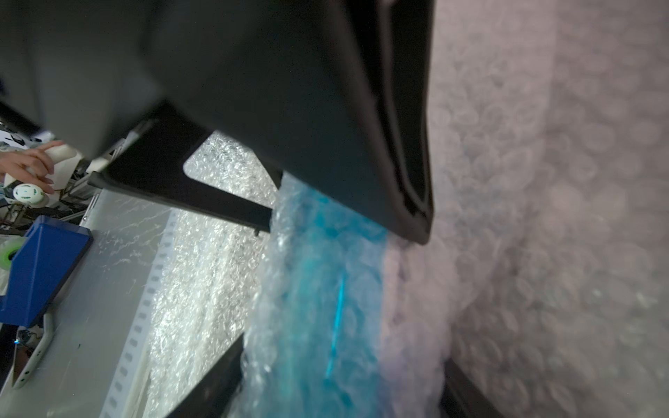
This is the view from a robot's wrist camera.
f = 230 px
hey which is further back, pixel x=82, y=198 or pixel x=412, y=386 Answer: Looks like pixel x=82, y=198.
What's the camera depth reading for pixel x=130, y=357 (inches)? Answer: 8.5 in from the camera.
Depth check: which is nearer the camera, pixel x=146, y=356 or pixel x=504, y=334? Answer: Closer: pixel x=504, y=334
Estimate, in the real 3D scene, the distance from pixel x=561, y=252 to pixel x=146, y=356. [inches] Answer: approx 11.5 in
